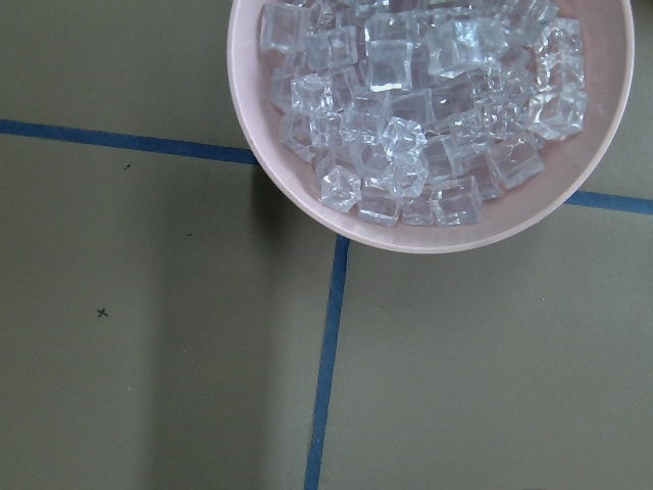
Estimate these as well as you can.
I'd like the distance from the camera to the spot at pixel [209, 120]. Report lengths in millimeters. Somewhere near 340 mm.
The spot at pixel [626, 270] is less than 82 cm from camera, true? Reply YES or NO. YES
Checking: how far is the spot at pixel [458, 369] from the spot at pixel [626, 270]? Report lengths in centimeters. Approximately 14.0 cm.
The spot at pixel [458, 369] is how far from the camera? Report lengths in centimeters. I'd estimate 34.4 cm.
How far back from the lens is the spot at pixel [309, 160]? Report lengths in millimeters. It's roughly 282 mm from the lens.
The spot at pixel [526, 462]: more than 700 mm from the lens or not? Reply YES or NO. NO
